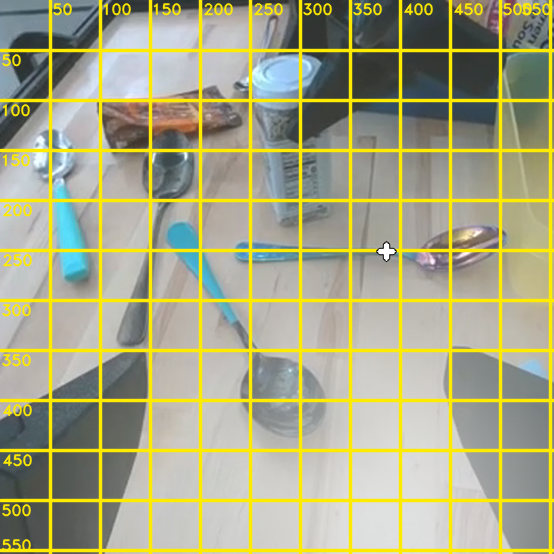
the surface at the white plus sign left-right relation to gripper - right
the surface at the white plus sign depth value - 13.2 inches
